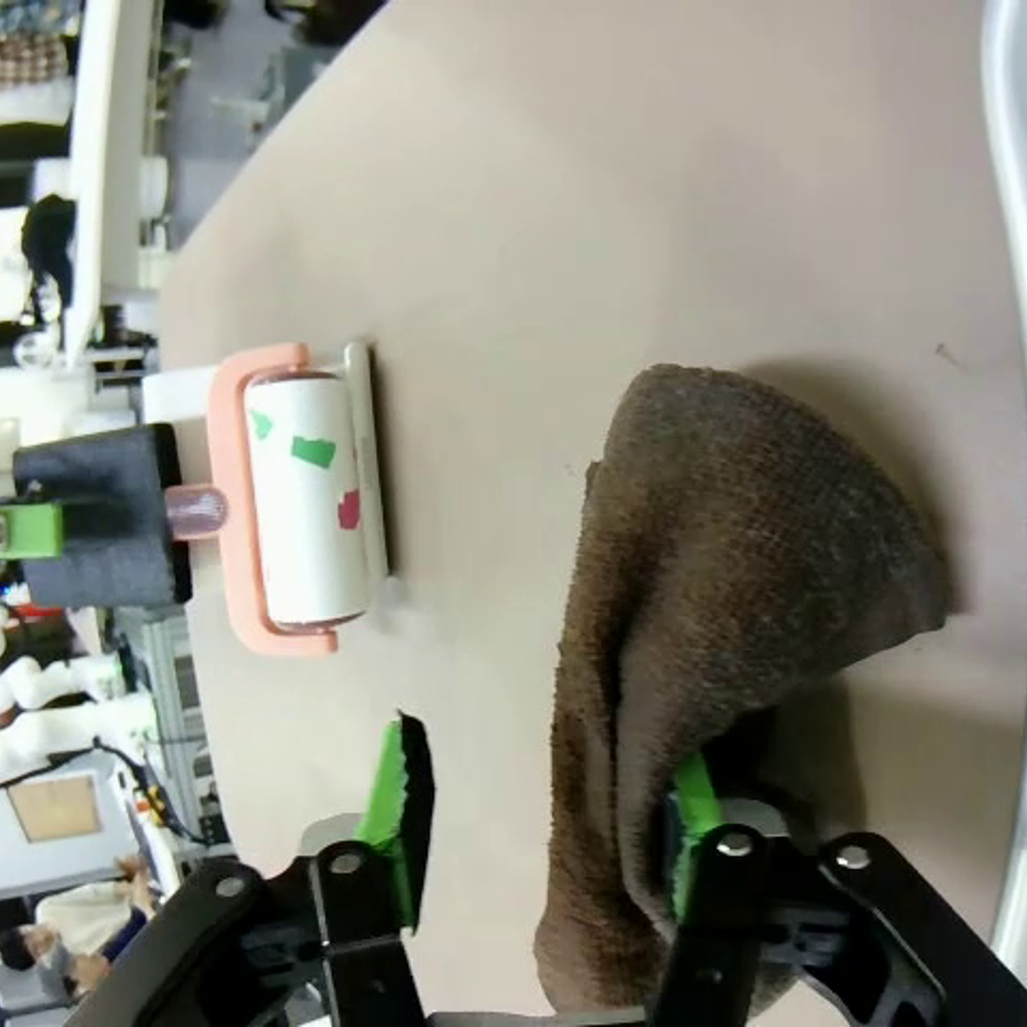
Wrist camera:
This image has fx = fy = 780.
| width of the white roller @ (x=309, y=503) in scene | 0.046 meters |
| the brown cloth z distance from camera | 0.121 meters |
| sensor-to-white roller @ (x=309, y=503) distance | 0.319 meters |
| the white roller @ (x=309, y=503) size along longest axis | 0.105 meters |
